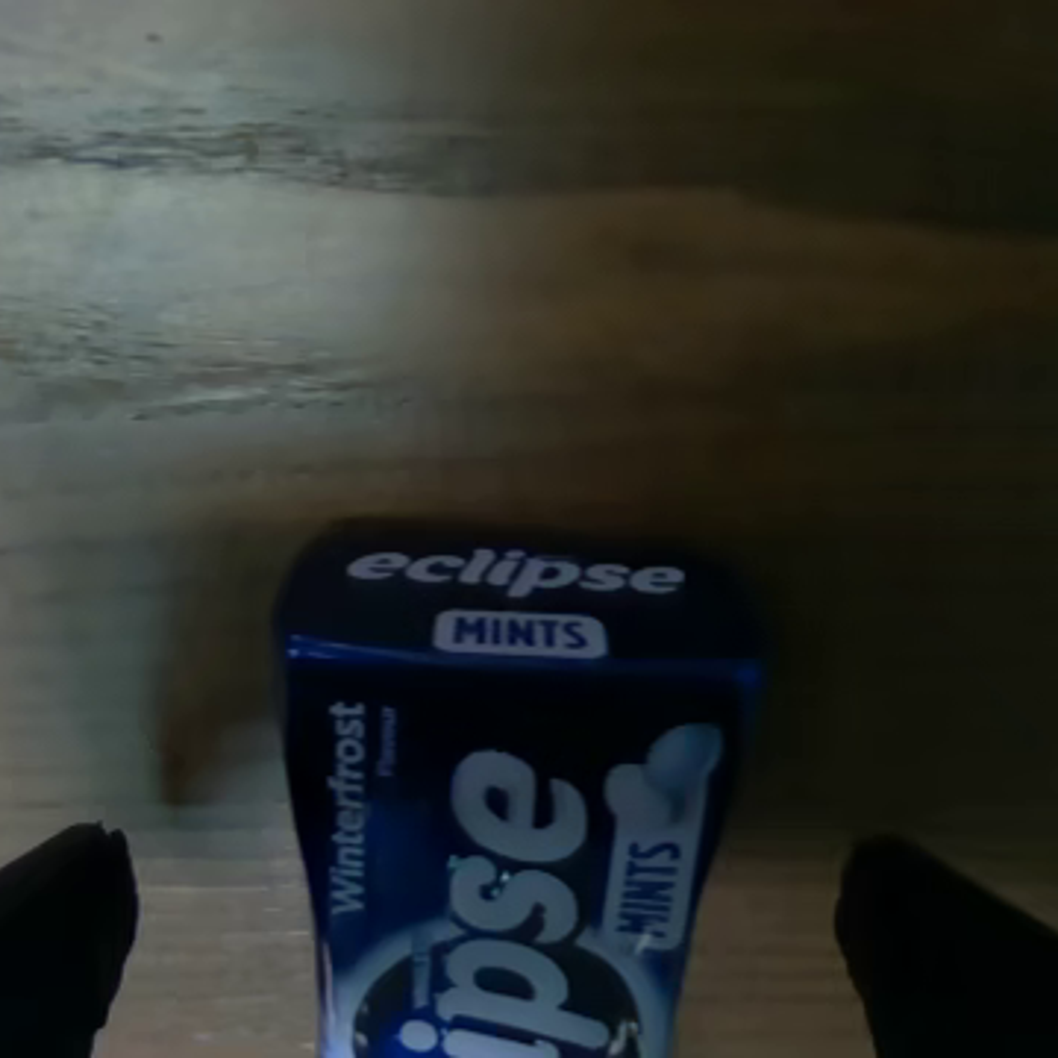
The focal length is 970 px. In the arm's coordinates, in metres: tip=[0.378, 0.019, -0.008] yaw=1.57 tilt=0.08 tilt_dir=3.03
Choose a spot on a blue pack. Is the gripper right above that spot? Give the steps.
Blue pack: pixel (518, 665)
Going straight down, the gripper lands at: (500, 833)
Gap right in the picture ≈ 0.001 m
Gap up in the picture ≈ 0.026 m
Picture right, in the arm's axes = (cos(yaw), sin(yaw)) = (cos(1.57), sin(1.57)) = (0.001, 1.000)
Picture up, in the arm's axes = (-sin(yaw), cos(yaw)) = (-1.000, 0.001)
Move = gap right · picture right + gap up · picture up = 0.001 · (0.001, 1.000) + 0.026 · (-1.000, 0.001) = (-0.026, 0.001) m
Goal = tip + move = (0.378, 0.019) + (-0.026, 0.001) = (0.352, 0.020) m
Distance to move = √((-0.026)² + 0.001²) = 0.026 m
Lined up (within 0.02 m)? 0.026 ≥ 0.02, so no
